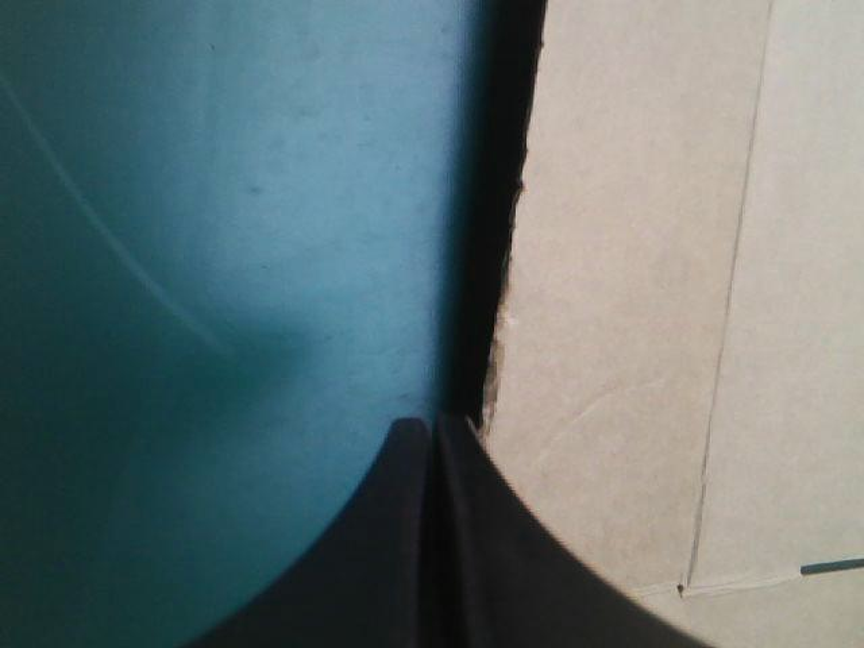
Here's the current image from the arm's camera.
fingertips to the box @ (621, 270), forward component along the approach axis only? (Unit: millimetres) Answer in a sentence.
Only counting the approach direction, the box @ (621, 270) is forward of the fingertip plane by 89 millimetres.
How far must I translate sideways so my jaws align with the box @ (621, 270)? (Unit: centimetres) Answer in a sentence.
Measured left/right from the fingertips, the box @ (621, 270) sits 5.8 centimetres right.
